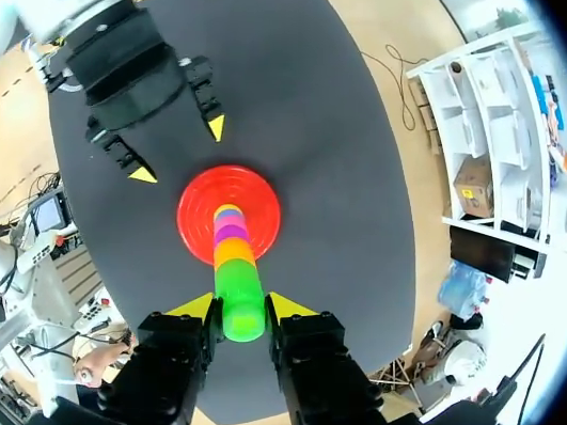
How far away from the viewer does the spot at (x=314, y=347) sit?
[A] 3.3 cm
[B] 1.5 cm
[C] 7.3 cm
[C] 7.3 cm
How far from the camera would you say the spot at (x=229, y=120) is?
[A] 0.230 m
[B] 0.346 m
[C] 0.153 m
[B] 0.346 m
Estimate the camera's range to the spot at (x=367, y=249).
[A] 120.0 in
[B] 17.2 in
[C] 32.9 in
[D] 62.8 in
[B] 17.2 in
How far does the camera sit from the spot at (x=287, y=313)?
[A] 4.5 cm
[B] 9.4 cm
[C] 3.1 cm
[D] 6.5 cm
[B] 9.4 cm
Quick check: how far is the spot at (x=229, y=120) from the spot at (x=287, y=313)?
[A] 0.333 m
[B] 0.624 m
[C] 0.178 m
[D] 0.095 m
[A] 0.333 m
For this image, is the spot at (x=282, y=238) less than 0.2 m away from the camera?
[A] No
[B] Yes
[A] No
